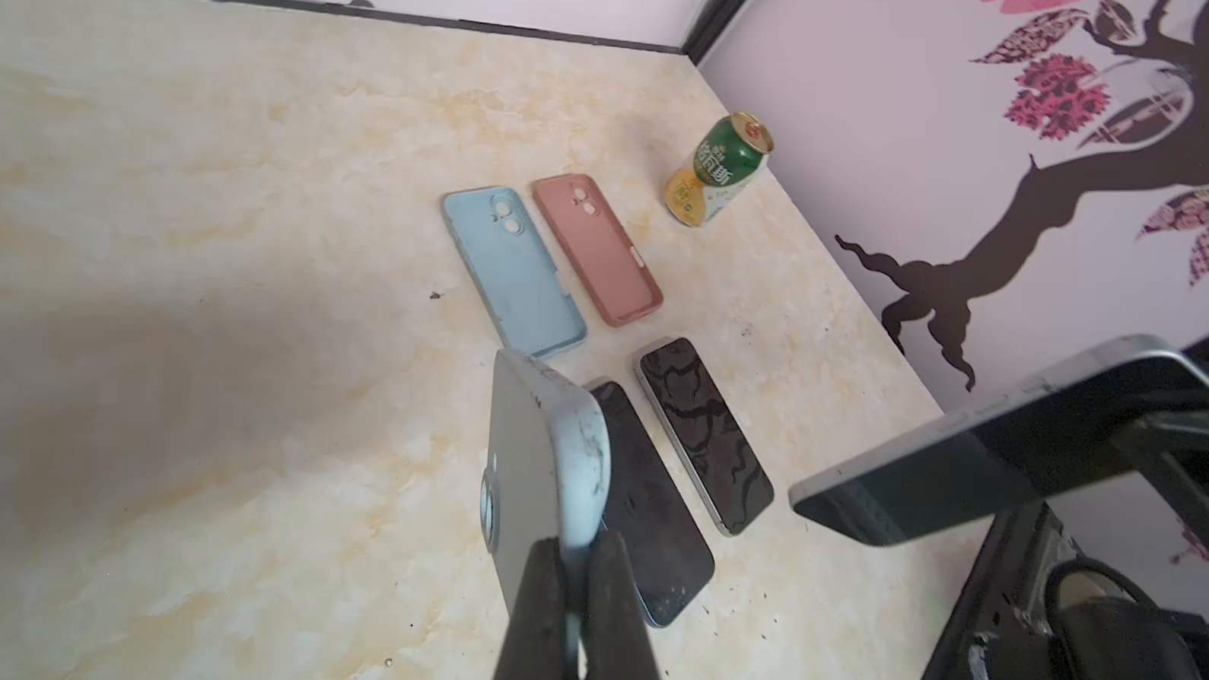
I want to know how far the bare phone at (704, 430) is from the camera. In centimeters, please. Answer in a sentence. In camera coordinates, the bare phone at (704, 430) has a depth of 42.7 centimeters.
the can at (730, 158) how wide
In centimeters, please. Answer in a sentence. Width-wise, the can at (730, 158) comes in at 6.0 centimeters.
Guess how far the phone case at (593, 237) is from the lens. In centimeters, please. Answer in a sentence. From where the picture was taken, the phone case at (593, 237) is about 48.9 centimeters away.
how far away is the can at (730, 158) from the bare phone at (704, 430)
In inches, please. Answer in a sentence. The real-world distance between the bare phone at (704, 430) and the can at (730, 158) is approximately 9.8 inches.
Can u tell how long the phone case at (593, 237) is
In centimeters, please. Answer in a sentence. At full length, the phone case at (593, 237) measures close to 15.3 centimeters.
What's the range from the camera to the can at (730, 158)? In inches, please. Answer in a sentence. The camera is separated from the can at (730, 158) by 19.9 inches.
